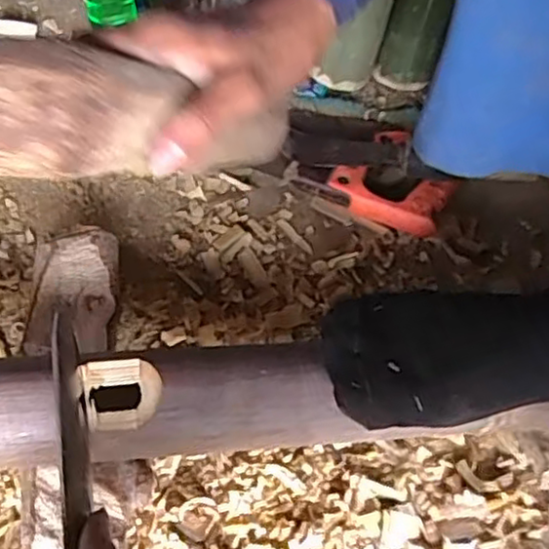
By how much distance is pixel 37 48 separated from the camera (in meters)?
0.29

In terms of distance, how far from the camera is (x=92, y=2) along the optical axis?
70.4 cm

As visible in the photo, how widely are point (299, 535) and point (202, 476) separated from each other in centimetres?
8.1

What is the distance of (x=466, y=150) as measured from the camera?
12.66 inches

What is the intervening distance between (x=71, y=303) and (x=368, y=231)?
28.8 cm

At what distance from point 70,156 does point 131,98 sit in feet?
0.14

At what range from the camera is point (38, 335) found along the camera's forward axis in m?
0.52

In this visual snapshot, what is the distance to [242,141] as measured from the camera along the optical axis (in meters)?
0.38

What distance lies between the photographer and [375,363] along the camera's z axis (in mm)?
469

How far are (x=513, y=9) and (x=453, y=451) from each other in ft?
1.28

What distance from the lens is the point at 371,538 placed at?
53.6 centimetres

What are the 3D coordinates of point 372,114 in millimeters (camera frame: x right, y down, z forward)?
(99, -174, 720)

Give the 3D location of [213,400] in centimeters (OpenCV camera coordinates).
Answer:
(-4.5, 8.2, 45.9)

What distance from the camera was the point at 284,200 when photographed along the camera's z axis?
0.66m

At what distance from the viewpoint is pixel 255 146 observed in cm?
39.1

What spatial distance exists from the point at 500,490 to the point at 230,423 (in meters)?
0.23

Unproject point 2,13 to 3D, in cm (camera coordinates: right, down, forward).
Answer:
(-32.2, -31.1, 71.2)
